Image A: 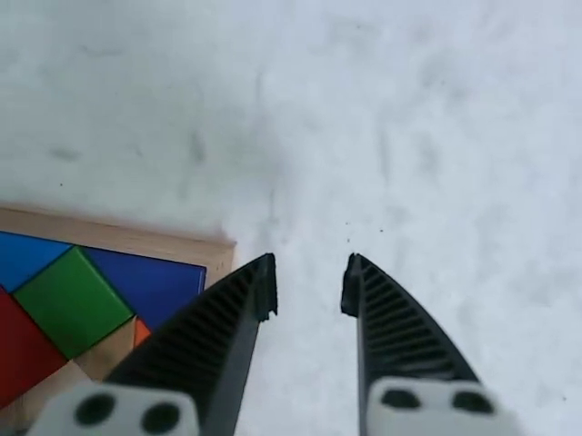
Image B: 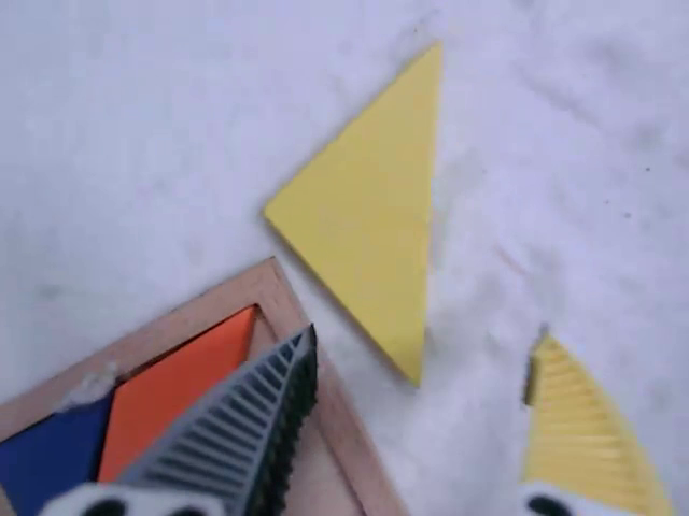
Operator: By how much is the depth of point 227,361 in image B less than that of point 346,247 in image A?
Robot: 1.1in.
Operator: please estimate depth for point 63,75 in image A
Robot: About 6.3in.
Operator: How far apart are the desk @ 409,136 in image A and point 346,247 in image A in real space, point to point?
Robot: About 2.0in.
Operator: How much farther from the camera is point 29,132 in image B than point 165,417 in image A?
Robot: 3.2in.
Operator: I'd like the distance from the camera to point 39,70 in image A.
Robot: About 6.2in.
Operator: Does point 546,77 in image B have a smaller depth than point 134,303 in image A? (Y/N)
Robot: Y.
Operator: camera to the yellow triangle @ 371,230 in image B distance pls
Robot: About 5.7in.
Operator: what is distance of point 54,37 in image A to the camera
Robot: About 6.2in.
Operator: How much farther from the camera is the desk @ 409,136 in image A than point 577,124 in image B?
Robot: 1.0in.
